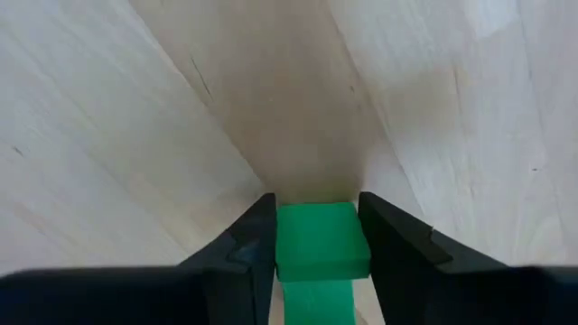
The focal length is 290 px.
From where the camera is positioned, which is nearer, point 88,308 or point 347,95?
point 88,308

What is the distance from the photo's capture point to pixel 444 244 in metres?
0.07

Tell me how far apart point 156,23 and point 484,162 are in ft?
0.38

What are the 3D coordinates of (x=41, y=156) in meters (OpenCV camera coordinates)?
(-0.088, -0.002, 0.103)

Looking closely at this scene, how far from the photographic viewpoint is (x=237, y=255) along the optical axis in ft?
0.21

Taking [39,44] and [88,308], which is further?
[39,44]

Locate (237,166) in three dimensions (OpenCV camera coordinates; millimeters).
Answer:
(-18, 1, 104)

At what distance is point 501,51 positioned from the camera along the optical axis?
0.279 feet

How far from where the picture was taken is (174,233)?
0.12 m

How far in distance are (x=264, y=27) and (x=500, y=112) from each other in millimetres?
80

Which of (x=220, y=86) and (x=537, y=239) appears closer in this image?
(x=220, y=86)

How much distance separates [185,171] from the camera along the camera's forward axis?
105 millimetres

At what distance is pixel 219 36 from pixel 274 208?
0.05m

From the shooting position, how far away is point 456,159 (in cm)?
10.1

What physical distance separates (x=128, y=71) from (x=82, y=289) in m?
0.07

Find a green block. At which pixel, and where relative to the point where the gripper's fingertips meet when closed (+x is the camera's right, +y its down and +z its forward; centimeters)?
[321, 239], offset (0.1, 0.6, -1.7)

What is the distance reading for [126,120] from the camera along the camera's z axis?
0.317ft

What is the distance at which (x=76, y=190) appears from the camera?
0.11m
